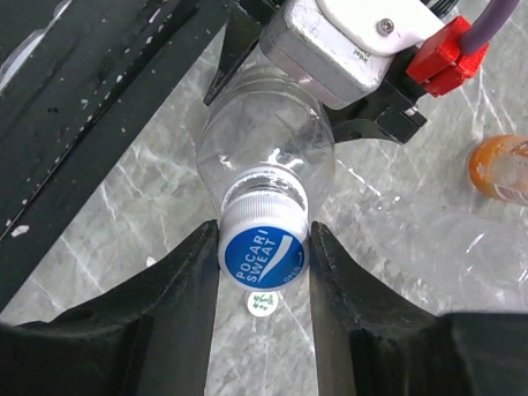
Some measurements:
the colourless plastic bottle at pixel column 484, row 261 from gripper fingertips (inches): 8.0
